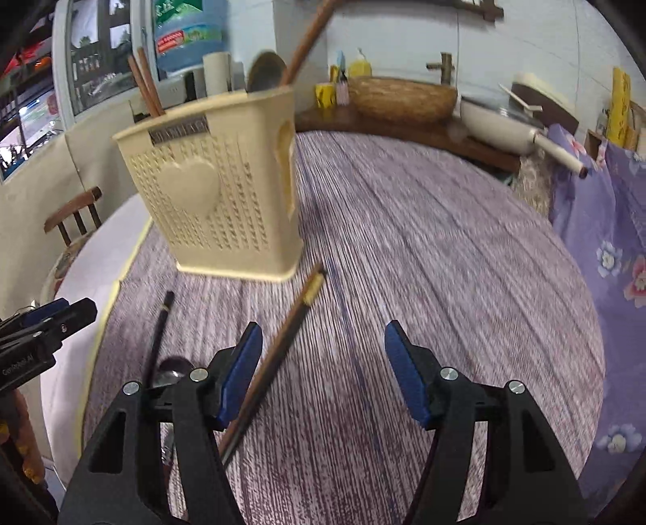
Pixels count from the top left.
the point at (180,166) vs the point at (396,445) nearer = the point at (396,445)
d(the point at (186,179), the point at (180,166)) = 11 millimetres
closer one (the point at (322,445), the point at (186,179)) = the point at (322,445)
